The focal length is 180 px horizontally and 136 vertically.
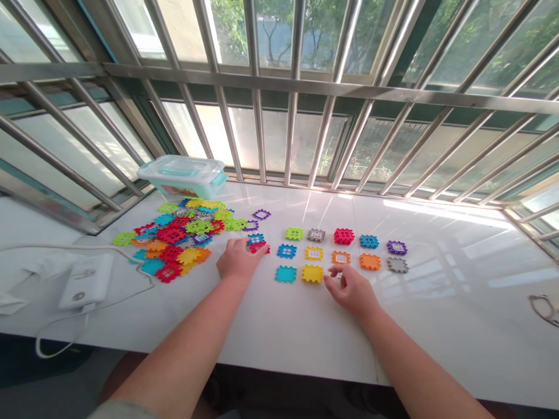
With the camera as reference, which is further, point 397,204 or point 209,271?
point 397,204

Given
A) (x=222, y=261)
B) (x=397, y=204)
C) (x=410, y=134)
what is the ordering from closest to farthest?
(x=222, y=261) → (x=410, y=134) → (x=397, y=204)

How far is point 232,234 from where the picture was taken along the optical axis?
22.34 inches

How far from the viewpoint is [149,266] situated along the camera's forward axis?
0.494 metres

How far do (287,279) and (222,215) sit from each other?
0.341 meters

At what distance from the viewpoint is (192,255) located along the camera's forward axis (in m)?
0.503

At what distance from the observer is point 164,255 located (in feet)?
1.661

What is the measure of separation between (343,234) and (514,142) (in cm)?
86.7

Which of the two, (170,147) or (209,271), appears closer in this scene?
(209,271)

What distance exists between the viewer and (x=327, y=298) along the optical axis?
427 millimetres

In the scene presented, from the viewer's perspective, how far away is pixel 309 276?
44.1 centimetres

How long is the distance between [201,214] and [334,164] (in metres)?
0.547

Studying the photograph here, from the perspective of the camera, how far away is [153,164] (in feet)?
2.215

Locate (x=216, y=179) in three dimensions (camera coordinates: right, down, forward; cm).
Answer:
(-21.5, -13.4, 64.4)

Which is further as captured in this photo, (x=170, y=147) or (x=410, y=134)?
(x=170, y=147)

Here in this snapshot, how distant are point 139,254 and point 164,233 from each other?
90 millimetres

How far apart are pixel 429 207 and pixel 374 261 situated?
1.677ft

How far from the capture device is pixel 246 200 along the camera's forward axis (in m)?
0.791

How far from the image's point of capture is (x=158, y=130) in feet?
2.346

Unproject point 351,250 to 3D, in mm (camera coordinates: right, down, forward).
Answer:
(219, 165, 523)

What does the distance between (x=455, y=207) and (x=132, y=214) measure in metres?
1.267

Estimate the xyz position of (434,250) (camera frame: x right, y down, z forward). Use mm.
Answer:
(961, 330, 1031)

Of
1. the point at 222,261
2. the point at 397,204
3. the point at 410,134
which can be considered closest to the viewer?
the point at 222,261
